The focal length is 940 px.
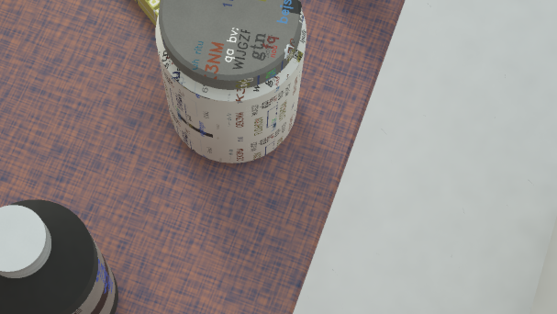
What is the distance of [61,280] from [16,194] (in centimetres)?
13.6

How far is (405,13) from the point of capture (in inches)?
55.57

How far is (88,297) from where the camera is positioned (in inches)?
17.90

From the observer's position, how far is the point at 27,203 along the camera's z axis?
450 millimetres

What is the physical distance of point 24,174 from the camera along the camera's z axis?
0.555m

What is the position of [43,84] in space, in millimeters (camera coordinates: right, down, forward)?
(-143, -44, 575)

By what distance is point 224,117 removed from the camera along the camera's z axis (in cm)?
48.9

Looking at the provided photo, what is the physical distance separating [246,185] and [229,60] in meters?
0.121

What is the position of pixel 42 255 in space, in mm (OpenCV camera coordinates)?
(-103, 43, 411)

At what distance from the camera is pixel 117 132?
1.857ft

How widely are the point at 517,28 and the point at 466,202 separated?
28.8cm

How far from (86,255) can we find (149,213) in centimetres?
10.8

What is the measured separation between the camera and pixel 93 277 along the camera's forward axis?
449 millimetres

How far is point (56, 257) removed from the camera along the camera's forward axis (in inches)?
16.77
